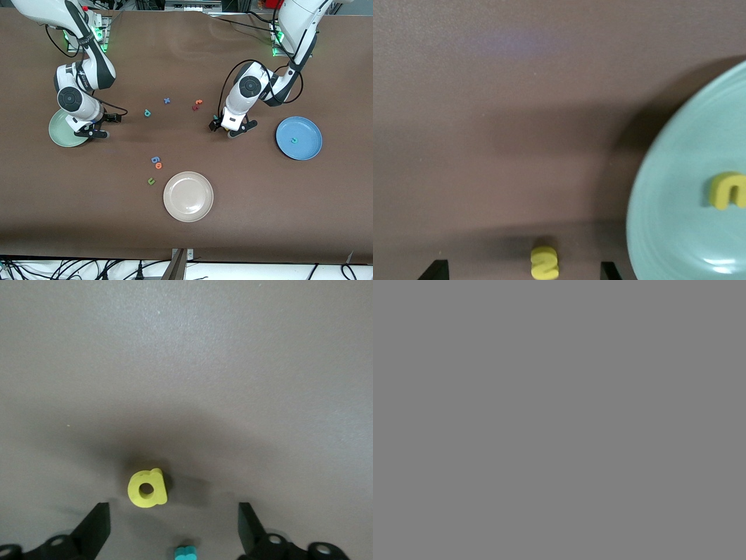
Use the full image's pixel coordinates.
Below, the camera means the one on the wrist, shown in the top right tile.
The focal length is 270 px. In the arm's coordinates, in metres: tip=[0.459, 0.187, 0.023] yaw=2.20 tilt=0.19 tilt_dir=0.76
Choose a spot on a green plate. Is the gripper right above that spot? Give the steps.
Green plate: at (684, 239)
Where the gripper would land: (528, 239)
Offset right in the image ≈ 0.111 m
Offset up in the image ≈ 0.000 m
Image right, in the arm's axes = (cos(yaw), sin(yaw)) = (cos(2.20), sin(2.20)) = (-0.589, 0.808)
Image up, in the arm's axes = (-sin(yaw), cos(yaw)) = (-0.808, -0.589)
Move = offset right · image right + offset up · image up = 0.111 · (-0.589, 0.808) + 0.000 · (-0.808, -0.589) = (-0.065, 0.090) m
Goal = tip + move = (0.459, 0.187) + (-0.065, 0.090) = (0.394, 0.277) m
Distance to move = √((-0.065)² + 0.090²) = 0.111 m
Lined up (within 0.02 m)? 0.111 ≥ 0.02, so no
